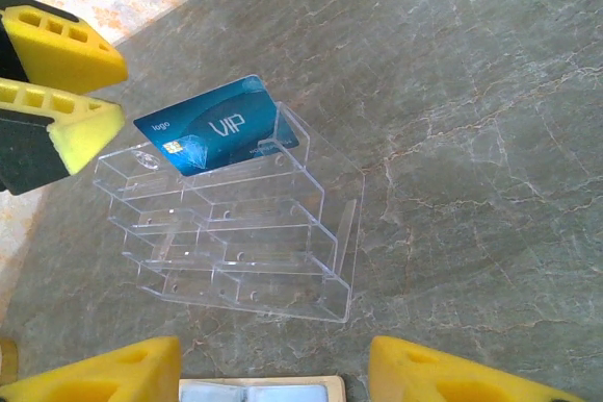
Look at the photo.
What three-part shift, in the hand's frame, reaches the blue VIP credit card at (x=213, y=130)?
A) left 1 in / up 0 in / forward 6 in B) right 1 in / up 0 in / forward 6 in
A) left 1 in / up 0 in / forward 6 in
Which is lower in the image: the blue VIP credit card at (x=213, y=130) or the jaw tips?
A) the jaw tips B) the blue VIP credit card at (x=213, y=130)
A) the jaw tips
